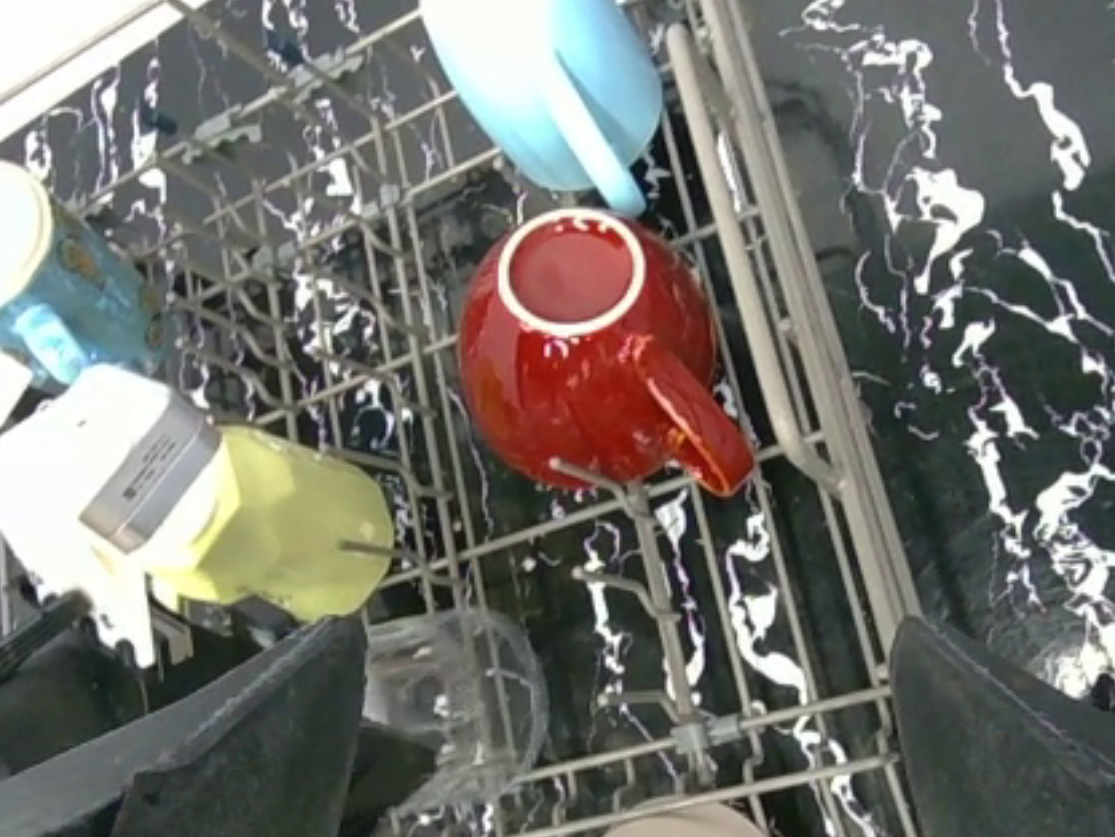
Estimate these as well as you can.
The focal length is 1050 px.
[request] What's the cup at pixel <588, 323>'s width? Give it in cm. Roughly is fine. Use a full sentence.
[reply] For the cup at pixel <588, 323>, the width is 10 cm.
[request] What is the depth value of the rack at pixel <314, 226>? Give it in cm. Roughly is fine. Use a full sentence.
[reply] From where the picture was taken, the rack at pixel <314, 226> is about 62 cm away.
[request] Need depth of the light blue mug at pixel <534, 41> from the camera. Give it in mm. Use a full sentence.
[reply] The distance between the lens and the light blue mug at pixel <534, 41> is 406 mm.
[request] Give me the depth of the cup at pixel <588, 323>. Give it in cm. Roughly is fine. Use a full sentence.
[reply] The cup at pixel <588, 323> has a depth from the camera of 39 cm.
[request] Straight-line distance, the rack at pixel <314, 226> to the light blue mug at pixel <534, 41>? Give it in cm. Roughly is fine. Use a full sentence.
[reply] The distance of the rack at pixel <314, 226> from the light blue mug at pixel <534, 41> is about 27 cm.
